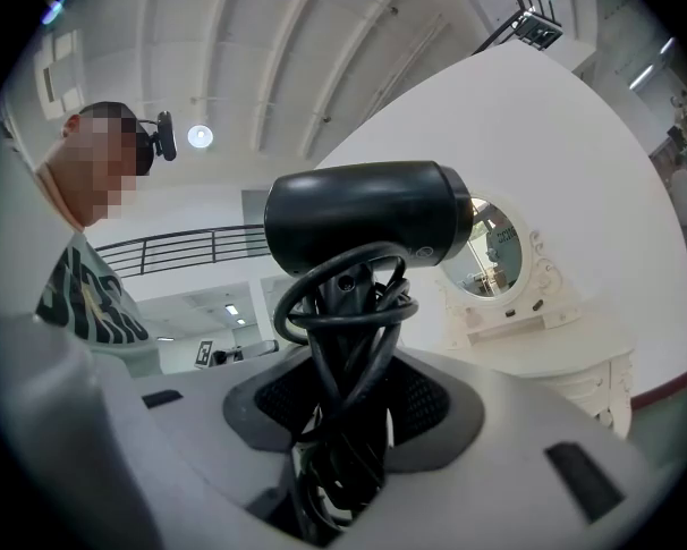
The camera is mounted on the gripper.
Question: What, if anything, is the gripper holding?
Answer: The gripper is holding a black hair dryer by its handle, which has the cord wrapped around it.

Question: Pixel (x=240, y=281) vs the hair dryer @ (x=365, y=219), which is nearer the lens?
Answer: hair dryer @ (x=365, y=219)

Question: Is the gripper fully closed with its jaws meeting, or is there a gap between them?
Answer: The gripper is not fully closed, as there is a gap between its jaws.

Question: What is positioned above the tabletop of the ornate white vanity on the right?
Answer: A round mirror

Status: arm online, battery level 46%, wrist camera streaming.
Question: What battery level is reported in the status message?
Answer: 46%

